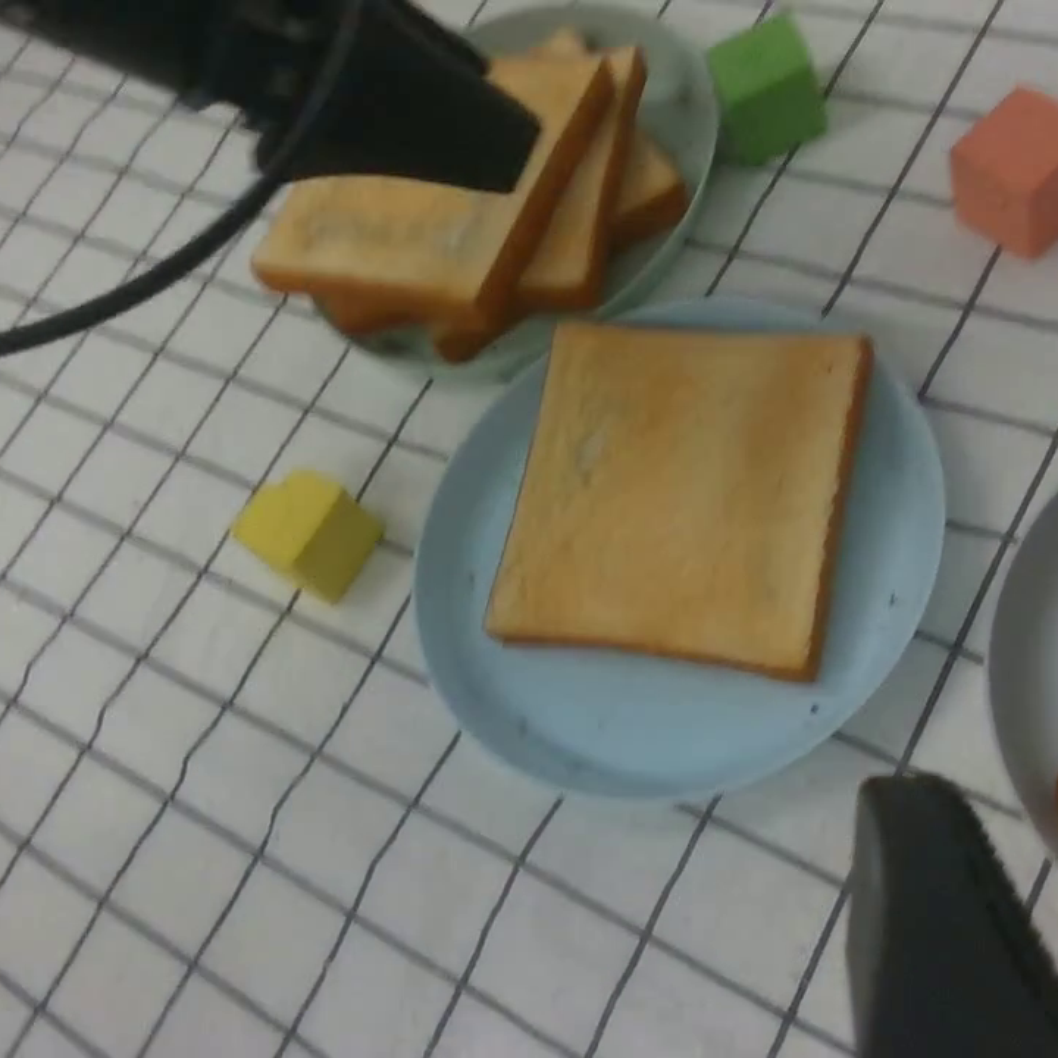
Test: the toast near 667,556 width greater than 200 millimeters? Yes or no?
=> No.
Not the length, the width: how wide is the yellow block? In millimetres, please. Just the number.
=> 49
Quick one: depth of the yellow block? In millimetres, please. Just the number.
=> 495
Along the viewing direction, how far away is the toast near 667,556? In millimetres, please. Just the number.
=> 447
